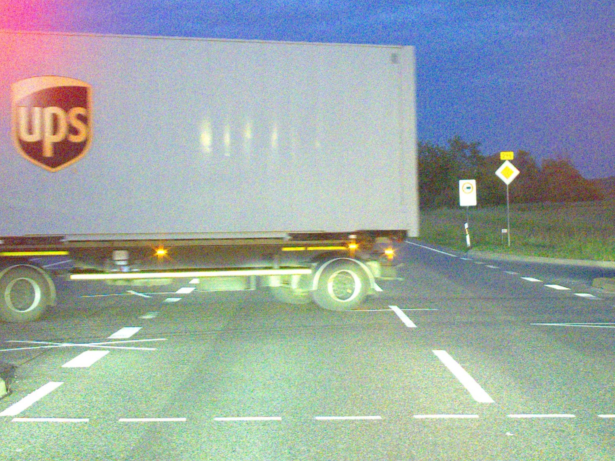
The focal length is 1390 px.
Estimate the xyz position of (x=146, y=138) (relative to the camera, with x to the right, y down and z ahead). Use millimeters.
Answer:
(-2246, -1271, 19335)

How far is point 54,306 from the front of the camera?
1921 centimetres

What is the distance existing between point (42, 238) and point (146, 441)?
10.5 meters

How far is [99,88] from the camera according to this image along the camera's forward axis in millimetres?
19096

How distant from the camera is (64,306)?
1914cm

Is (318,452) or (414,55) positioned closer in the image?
(318,452)

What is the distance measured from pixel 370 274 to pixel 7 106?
5.91m

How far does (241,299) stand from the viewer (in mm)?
23514

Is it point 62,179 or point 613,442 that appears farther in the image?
point 62,179

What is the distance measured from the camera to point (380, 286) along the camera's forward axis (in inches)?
813

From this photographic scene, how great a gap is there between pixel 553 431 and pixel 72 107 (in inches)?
436

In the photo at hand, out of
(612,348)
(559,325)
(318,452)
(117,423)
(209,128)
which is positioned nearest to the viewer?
(318,452)

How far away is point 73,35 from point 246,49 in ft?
8.14

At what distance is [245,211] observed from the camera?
1980cm

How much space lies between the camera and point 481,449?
8801mm

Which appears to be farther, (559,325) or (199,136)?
(199,136)

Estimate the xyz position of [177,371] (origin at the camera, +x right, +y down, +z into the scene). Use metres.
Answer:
(-1.22, 1.32, 13.01)

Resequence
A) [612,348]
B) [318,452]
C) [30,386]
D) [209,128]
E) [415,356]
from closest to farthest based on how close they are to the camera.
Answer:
[318,452] < [30,386] < [415,356] < [612,348] < [209,128]

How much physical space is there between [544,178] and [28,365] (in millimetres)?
33920

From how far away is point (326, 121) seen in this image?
797 inches

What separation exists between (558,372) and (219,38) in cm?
870

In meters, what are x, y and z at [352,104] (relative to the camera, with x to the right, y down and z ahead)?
(0.66, -1.85, 20.38)

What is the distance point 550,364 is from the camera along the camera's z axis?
1355 cm
